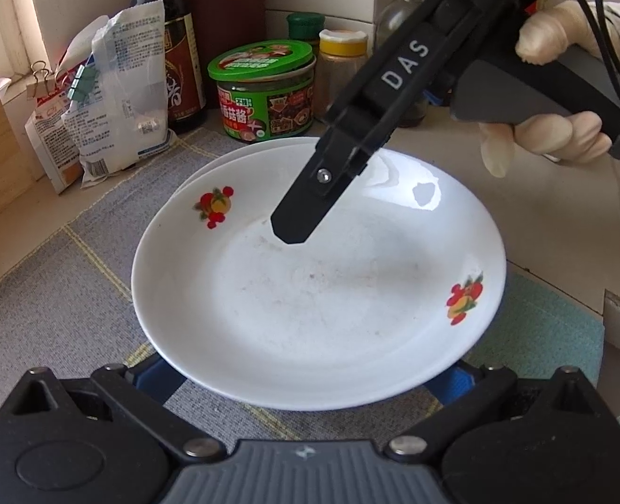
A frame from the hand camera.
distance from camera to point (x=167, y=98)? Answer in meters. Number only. 0.295
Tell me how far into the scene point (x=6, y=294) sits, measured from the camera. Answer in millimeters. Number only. 209
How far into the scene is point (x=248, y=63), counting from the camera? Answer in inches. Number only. 11.3
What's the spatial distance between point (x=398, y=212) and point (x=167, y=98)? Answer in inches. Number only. 9.7
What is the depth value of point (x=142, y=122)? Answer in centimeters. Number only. 28.4
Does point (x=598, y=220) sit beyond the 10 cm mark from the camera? yes
